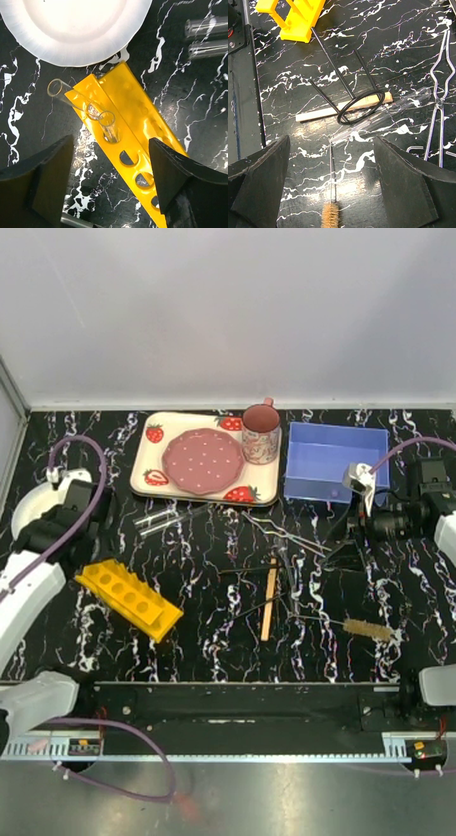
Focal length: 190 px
Input: whats the distance gripper tips -> the brush at (331, 214)
Output: 184 millimetres in a straight line.
Input: how far ahead along the gripper direction is the wooden stick at (317, 114)
Output: Looks like 139 millimetres.
Input: Which way should I jog the tool to line it up with the wooden stick at (317, 114), left or right?
Output: Left, judging by the image.
